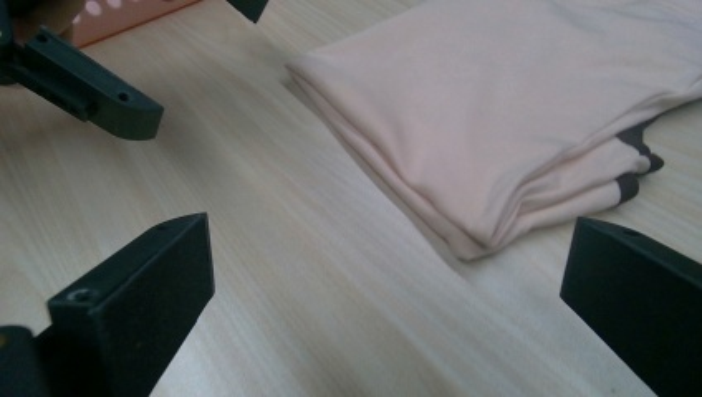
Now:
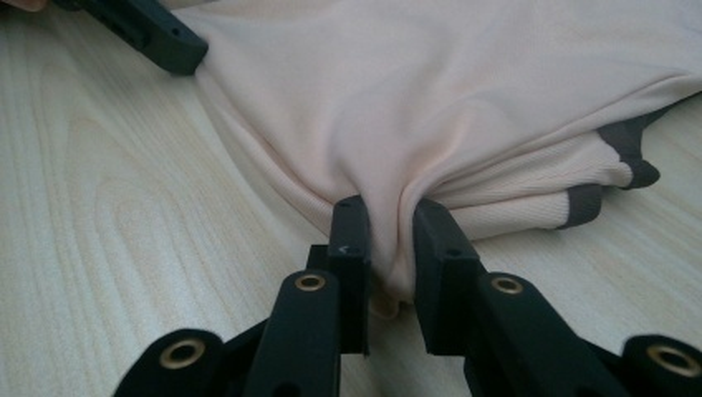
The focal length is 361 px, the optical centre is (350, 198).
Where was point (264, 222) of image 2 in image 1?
hidden
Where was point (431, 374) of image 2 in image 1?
out of view
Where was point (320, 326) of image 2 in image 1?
on the gripper
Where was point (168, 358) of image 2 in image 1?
on the gripper
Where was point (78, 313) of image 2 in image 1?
out of view
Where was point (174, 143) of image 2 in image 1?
hidden
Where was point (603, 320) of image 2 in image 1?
out of view
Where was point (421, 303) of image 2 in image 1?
on the gripper
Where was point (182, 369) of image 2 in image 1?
on the gripper
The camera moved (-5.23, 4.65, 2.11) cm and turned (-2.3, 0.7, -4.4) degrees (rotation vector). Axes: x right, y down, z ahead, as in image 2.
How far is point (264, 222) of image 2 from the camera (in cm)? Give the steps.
Match in image 1: hidden, so can't triangulate
Estimated depth ≈ 12.0 cm
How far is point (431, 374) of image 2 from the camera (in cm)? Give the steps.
Match in image 1: out of view, so can't triangulate
Estimated depth ≈ 9.1 cm
